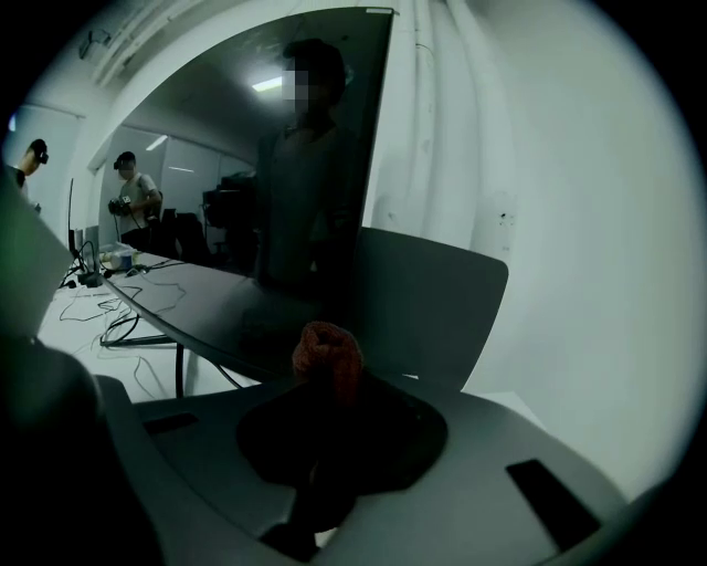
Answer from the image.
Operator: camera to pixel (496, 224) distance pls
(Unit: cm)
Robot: approximately 22.6 centimetres
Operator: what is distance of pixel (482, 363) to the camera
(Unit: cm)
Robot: approximately 28.1 centimetres
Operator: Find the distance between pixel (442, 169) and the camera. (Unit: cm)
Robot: approximately 22.9 centimetres
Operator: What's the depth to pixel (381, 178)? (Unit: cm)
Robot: approximately 23.0 centimetres
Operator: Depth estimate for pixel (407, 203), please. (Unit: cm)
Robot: approximately 24.1 centimetres
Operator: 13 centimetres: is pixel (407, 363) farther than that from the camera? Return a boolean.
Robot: true
